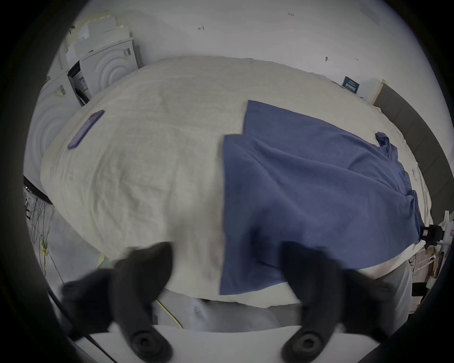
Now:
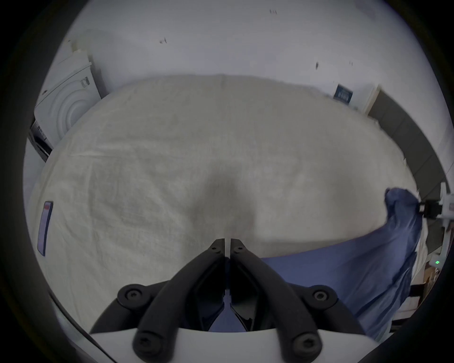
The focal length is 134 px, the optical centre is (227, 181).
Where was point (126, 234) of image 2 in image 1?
[196, 100]
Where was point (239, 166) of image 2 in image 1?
[267, 87]
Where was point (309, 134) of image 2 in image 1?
[311, 89]
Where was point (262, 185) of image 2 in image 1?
[280, 94]
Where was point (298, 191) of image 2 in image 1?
[302, 101]
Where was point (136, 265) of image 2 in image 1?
[202, 109]
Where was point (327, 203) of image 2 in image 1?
[322, 111]
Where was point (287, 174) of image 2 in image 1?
[295, 95]
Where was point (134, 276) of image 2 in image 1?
[199, 113]
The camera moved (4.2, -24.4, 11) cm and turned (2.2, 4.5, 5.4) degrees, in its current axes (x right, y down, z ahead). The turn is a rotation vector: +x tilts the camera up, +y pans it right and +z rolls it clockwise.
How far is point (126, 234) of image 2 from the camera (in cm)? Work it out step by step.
Same point in image 1: (196, 100)
Lens distortion: too large to triangulate
Depth by eye ≈ 15.2 cm
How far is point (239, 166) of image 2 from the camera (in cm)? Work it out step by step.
Same point in image 1: (267, 87)
Lens distortion: too large to triangulate
Depth by eye ≈ 22.1 cm
